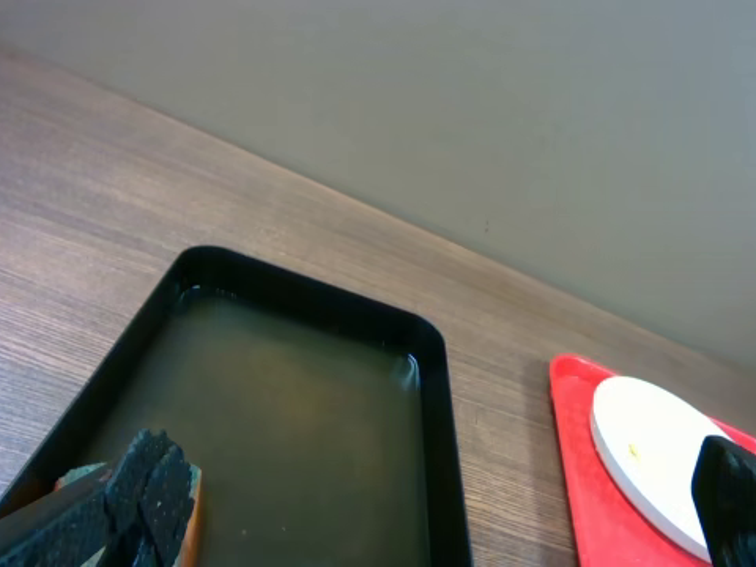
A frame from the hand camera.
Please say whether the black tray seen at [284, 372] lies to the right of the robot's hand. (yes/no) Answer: no
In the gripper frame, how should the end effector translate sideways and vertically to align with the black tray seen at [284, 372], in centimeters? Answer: left 9.9 cm, down 12.0 cm
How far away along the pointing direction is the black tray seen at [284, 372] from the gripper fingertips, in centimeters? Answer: about 19.5 cm
